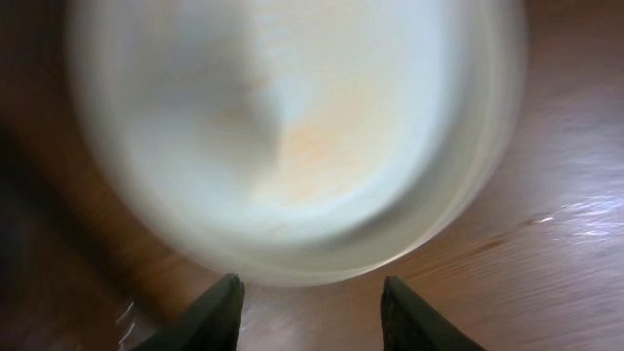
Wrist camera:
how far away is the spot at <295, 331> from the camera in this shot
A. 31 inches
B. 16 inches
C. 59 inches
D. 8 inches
D. 8 inches
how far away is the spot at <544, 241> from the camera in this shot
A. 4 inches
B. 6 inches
B. 6 inches
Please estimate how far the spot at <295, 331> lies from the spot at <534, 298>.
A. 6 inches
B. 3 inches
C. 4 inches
A. 6 inches
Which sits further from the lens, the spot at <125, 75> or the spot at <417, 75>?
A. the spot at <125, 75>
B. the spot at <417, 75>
A. the spot at <125, 75>
